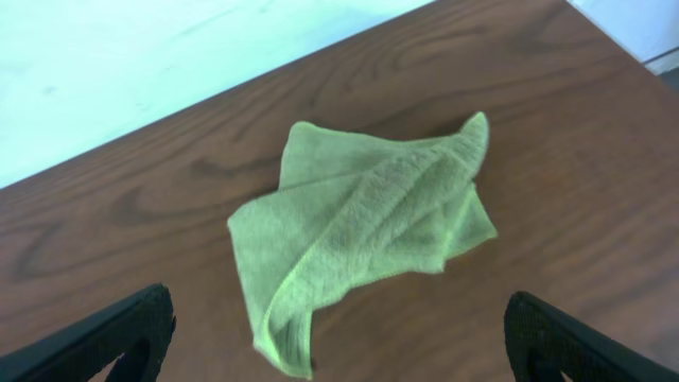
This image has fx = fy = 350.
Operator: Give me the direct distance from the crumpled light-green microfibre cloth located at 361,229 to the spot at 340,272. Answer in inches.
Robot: distance from the crumpled light-green microfibre cloth located at 361,229 to the spot at 340,272 is roughly 1.2 in
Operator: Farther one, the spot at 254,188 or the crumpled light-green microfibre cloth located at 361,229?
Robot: Comparing how far the spot at 254,188 and the crumpled light-green microfibre cloth located at 361,229 are from the camera, the farther is the spot at 254,188.
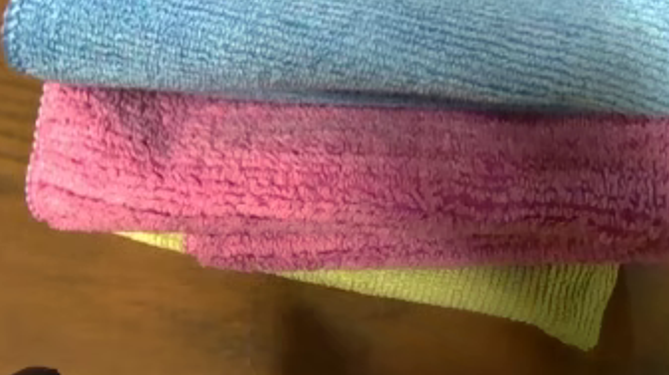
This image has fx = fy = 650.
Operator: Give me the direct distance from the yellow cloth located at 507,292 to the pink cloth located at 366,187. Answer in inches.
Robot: distance from the yellow cloth located at 507,292 to the pink cloth located at 366,187 is roughly 2.0 in
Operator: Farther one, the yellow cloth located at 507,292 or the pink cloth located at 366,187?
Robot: Comparing how far the yellow cloth located at 507,292 and the pink cloth located at 366,187 are from the camera, the farther is the yellow cloth.
